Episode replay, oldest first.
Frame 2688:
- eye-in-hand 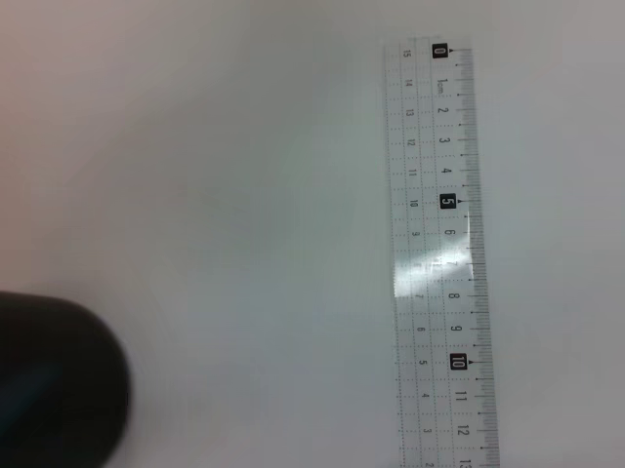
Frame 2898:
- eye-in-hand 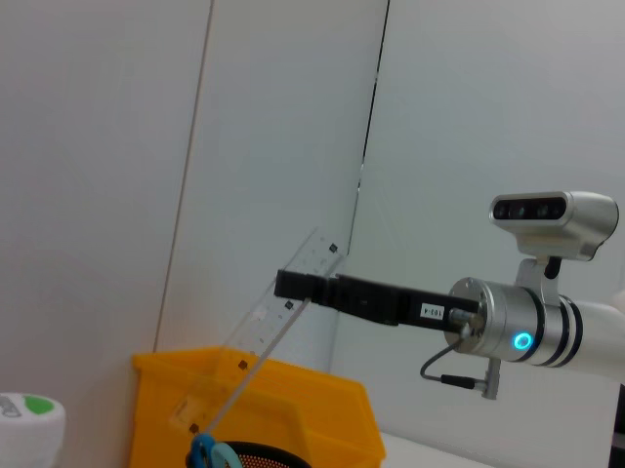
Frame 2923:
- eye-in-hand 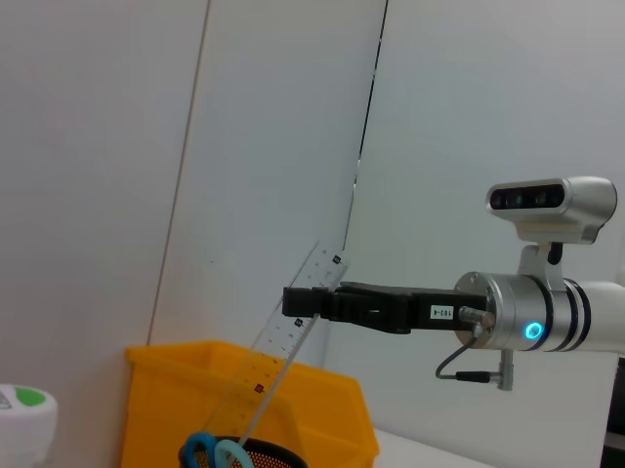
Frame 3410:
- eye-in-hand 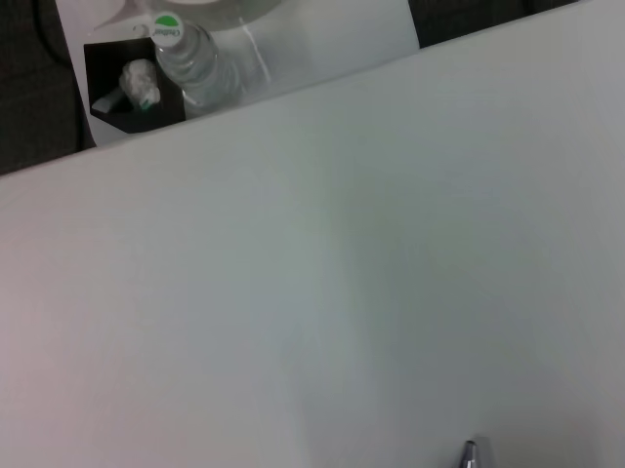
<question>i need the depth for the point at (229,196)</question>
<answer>189 millimetres.</answer>
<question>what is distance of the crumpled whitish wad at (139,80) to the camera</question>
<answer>641 millimetres.</answer>
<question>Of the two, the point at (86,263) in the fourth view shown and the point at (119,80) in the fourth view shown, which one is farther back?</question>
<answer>The point at (119,80) in the fourth view shown.</answer>
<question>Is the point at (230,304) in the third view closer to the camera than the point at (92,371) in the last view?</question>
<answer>No.</answer>
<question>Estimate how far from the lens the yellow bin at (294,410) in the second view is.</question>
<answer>477 millimetres.</answer>
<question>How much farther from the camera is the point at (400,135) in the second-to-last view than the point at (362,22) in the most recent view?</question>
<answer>231 millimetres.</answer>
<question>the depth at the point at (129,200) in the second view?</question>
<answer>541 millimetres.</answer>
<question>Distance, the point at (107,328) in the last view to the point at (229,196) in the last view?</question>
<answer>58 millimetres.</answer>
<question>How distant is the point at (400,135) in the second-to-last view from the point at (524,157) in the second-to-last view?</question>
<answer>188 millimetres.</answer>
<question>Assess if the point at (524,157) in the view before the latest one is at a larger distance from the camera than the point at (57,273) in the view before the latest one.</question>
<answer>Yes.</answer>
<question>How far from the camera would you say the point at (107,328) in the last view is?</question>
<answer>192 millimetres.</answer>
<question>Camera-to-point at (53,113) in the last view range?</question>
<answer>1036 millimetres.</answer>
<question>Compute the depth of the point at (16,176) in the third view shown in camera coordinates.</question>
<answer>440 millimetres.</answer>
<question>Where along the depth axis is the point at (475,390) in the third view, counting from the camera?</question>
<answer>838 millimetres.</answer>
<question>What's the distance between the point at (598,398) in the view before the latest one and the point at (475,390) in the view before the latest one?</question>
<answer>154 millimetres.</answer>
